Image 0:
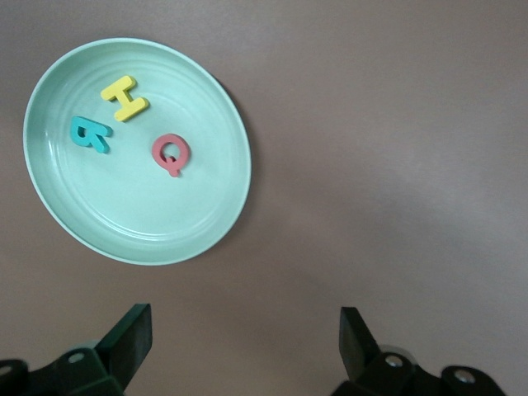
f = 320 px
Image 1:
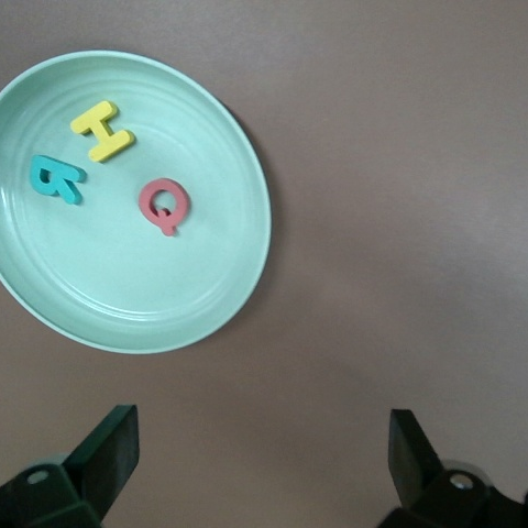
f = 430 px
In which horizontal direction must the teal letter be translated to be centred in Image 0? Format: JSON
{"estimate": "right"}
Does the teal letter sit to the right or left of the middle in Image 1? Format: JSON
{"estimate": "left"}
